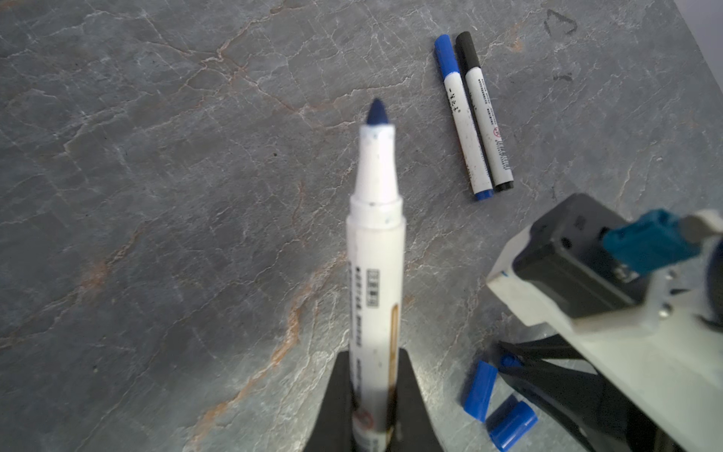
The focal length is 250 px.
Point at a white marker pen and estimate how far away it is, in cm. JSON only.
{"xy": [375, 220], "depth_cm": 5.3}
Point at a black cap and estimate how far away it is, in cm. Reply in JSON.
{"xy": [465, 48], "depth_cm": 22.5}
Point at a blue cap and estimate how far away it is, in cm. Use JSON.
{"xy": [480, 393], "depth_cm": 17.6}
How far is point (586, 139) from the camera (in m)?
0.26
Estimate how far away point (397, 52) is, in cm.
22.0
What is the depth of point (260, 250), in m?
0.17
